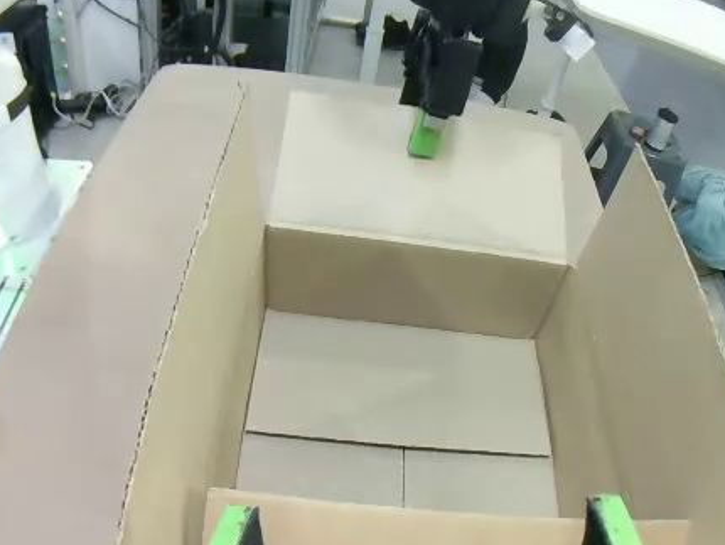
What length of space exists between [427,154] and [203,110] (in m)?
0.374

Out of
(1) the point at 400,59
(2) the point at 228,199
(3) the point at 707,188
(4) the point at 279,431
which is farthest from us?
(1) the point at 400,59

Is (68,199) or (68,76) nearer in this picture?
(68,199)

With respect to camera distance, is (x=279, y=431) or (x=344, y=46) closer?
(x=279, y=431)

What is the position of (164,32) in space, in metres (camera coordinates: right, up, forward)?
(-0.753, 0.920, 2.118)

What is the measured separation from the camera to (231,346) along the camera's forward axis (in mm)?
365

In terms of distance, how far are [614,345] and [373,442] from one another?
19.0 cm

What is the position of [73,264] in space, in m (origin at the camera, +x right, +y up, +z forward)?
(-0.275, 0.013, 0.535)

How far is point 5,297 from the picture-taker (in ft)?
2.164

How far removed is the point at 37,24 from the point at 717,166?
9.517ft

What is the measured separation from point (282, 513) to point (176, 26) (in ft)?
7.527

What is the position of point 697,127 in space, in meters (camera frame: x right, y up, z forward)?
(1.699, 0.783, 2.742)

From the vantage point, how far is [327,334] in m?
0.510

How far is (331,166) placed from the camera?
18.73 inches

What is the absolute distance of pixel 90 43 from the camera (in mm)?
2067

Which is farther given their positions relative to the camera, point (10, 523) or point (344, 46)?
point (344, 46)

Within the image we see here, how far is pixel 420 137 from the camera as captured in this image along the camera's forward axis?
18.52 inches

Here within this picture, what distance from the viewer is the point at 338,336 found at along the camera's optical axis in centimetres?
51.1

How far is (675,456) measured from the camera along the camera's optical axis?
0.286 meters

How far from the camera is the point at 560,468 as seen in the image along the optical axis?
43.4 centimetres

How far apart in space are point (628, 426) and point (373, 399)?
0.201m

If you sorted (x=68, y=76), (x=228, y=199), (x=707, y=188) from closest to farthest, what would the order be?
(x=228, y=199)
(x=707, y=188)
(x=68, y=76)

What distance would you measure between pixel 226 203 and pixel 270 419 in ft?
0.611
